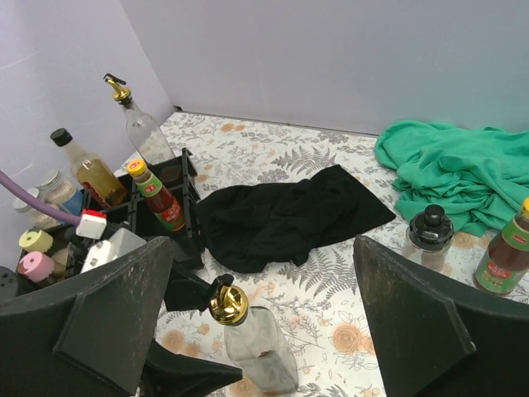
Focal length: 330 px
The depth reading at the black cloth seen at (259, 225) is 59.8 centimeters.
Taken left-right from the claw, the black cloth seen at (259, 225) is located 0.9 centimeters left.
